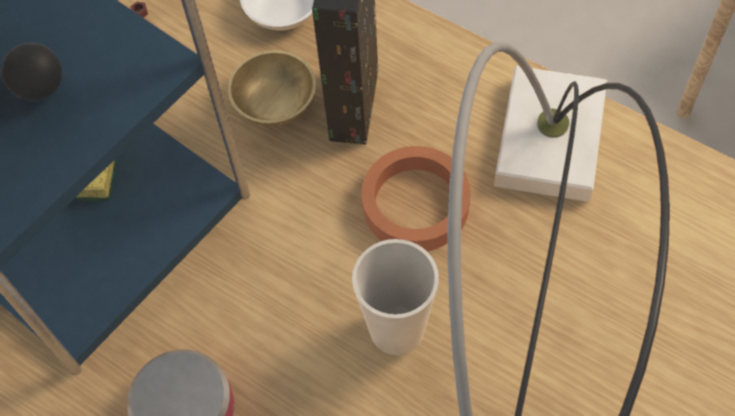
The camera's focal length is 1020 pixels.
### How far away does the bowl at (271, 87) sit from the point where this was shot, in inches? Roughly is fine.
40 in from the camera.

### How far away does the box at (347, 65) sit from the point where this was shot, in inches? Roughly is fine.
35 in from the camera.

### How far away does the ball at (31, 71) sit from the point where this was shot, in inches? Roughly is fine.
29 in from the camera.

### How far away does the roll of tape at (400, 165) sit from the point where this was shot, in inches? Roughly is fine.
38 in from the camera.

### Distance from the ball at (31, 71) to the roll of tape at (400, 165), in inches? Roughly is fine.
It's about 14 in.

